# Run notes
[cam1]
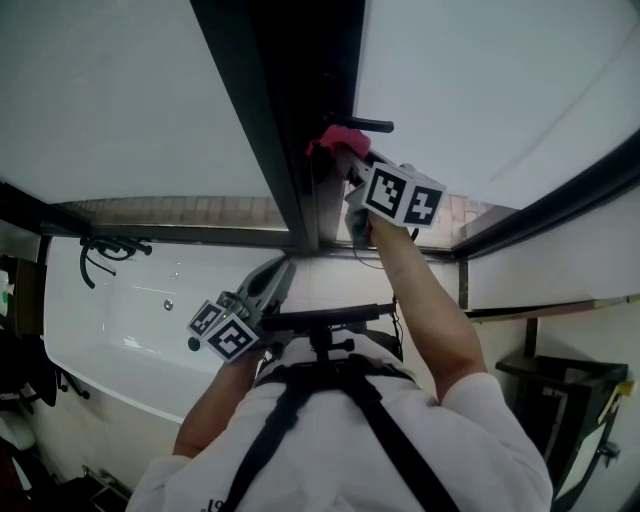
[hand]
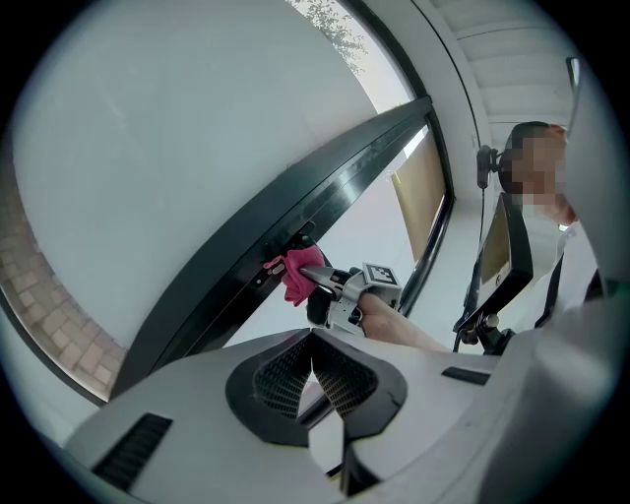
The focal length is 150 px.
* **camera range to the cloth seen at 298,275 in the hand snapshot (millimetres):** 308
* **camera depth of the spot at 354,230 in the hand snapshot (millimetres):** 469
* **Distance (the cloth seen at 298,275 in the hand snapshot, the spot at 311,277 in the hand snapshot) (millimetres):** 27
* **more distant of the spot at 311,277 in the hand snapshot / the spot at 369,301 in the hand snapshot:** spot at 311,277 in the hand snapshot
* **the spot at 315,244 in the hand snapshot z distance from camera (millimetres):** 339
